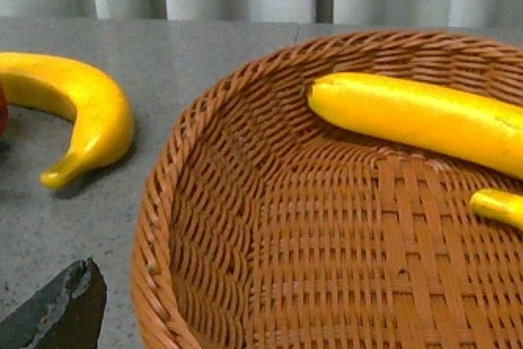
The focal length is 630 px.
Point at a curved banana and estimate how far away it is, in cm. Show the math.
Location: (503, 137)
Edge pixels: (454, 156), (474, 95)
Size in pixels = √((474 - 454)² + (156 - 95)²) = 64 px
Actual size ≈ 3.8 cm
Distance from the camera = focal length × actual size / size in pixels = 630 × 3.8 / 64 = 37.4 cm
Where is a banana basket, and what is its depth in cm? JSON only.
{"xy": [354, 334], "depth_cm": 27.6}
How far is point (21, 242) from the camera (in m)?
0.34
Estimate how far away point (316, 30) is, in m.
0.62
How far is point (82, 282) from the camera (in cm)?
9.3
